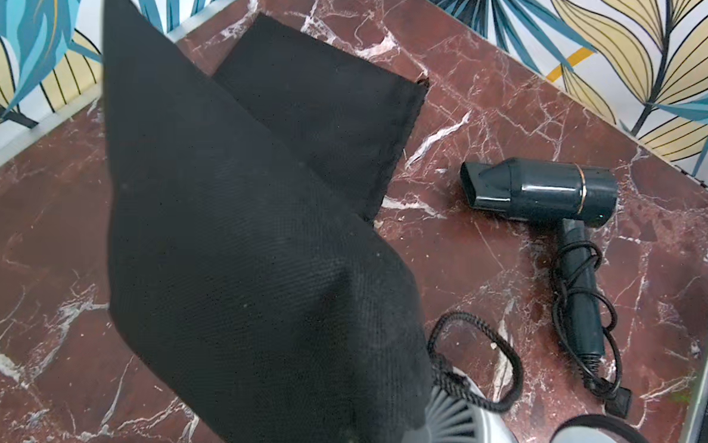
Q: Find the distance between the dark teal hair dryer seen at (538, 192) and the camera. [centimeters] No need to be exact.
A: ~42cm
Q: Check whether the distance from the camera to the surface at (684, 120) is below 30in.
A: yes
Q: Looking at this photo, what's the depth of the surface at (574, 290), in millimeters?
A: ~402mm
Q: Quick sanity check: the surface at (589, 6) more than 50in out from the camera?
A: no
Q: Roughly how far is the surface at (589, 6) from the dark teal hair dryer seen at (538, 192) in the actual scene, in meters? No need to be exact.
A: ~0.29m
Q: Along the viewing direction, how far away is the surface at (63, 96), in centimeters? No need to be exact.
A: ~47cm
